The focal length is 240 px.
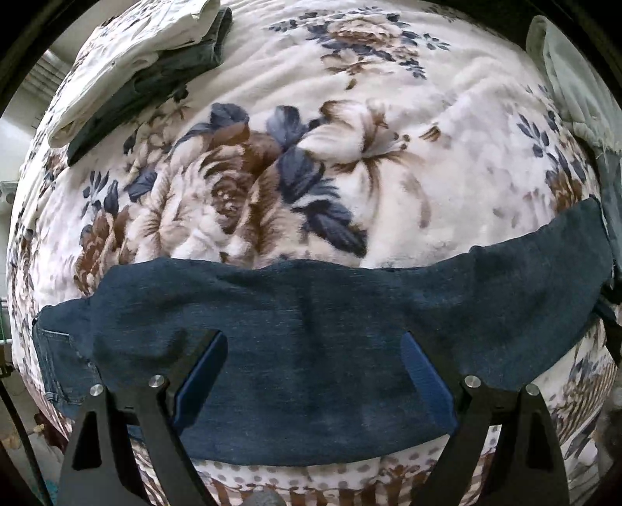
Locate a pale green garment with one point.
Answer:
(564, 78)

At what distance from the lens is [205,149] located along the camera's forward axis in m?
0.208

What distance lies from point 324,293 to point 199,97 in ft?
0.896

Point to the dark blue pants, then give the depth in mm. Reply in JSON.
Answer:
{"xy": [311, 323], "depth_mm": 175}

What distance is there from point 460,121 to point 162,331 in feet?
1.219

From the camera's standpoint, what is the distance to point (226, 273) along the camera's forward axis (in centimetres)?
18.4

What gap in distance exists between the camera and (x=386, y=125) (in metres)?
0.196

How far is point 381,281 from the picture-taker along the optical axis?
179mm

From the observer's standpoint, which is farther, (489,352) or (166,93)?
(166,93)

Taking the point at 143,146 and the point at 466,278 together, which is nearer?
the point at 466,278

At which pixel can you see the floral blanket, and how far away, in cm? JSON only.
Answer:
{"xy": [350, 117], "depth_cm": 19.9}

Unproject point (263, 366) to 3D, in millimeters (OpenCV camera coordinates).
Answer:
(-39, 79, 168)

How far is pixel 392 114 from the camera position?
0.197m

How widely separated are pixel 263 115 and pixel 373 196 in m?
0.142

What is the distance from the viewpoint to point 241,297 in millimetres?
182

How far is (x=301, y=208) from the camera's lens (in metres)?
0.197

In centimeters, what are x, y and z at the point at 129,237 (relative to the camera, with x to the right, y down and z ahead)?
(-20.4, -2.8, 20.4)

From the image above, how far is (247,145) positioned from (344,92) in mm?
118

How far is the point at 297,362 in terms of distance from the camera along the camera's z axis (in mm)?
169
